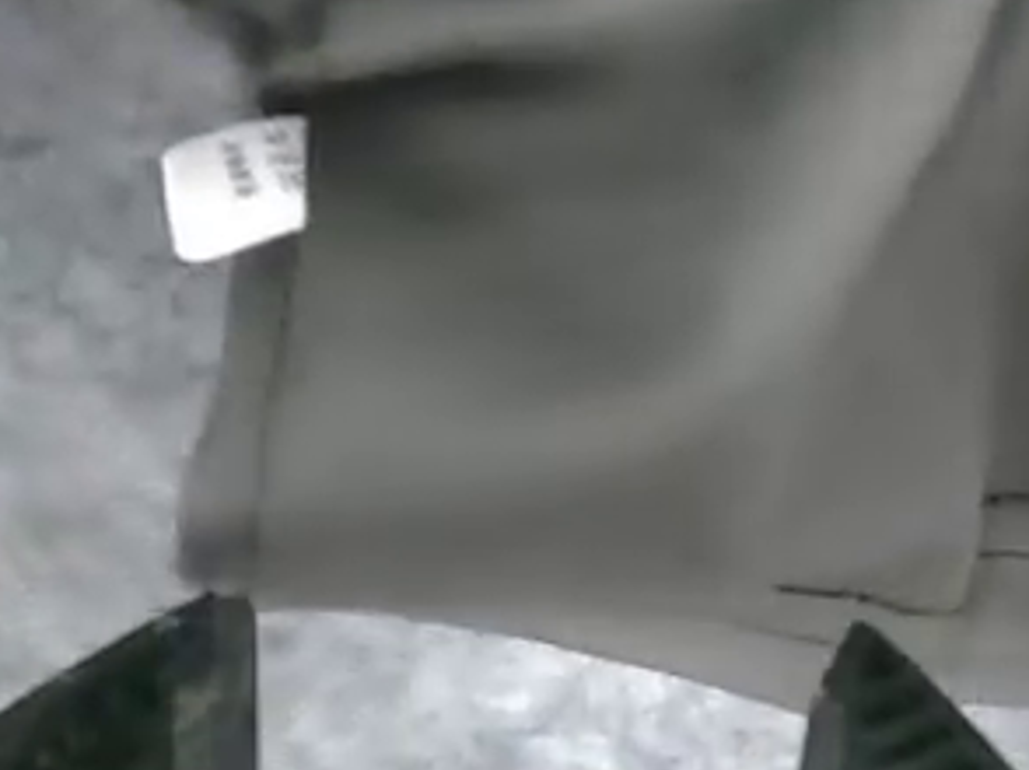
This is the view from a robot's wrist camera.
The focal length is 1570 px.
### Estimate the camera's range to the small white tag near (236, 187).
14.9 cm

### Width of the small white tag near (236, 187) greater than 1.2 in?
no

